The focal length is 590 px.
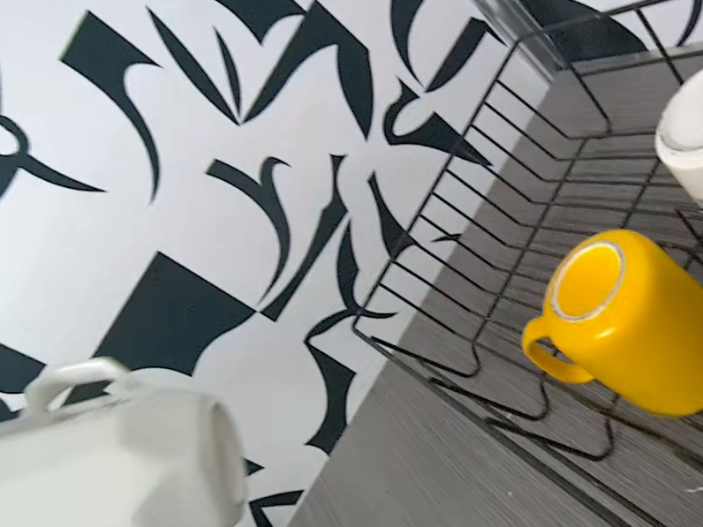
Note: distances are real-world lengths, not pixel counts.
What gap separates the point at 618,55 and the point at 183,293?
22.15 inches

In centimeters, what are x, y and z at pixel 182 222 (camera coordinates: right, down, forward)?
(-18.3, -4.0, 68.1)

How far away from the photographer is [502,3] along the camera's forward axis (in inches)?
28.84

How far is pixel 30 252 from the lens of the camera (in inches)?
25.29

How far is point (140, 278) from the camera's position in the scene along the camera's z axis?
678 mm

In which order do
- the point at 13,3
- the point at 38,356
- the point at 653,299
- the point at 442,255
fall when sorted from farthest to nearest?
1. the point at 442,255
2. the point at 38,356
3. the point at 13,3
4. the point at 653,299

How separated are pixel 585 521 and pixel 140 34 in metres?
0.593

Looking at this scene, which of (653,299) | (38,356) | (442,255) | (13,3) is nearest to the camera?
(653,299)

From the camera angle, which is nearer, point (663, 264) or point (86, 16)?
point (663, 264)

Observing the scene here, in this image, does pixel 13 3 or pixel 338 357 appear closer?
pixel 13 3

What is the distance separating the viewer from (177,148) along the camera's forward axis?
2.194ft

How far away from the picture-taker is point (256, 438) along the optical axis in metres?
0.750

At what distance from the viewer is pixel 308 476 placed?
0.782 meters

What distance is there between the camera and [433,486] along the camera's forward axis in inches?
21.39

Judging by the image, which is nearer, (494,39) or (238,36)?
(238,36)

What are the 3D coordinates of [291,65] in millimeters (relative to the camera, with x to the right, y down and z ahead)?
(-65, -206, 693)

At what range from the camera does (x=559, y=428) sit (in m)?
0.453

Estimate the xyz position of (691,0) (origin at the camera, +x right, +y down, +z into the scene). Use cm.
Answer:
(32.8, -23.5, 55.2)

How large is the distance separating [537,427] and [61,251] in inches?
19.86

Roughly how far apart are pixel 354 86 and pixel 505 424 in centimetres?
44.0

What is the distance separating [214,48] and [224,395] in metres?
0.367

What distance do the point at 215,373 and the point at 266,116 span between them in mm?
286

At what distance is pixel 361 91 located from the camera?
0.722 metres
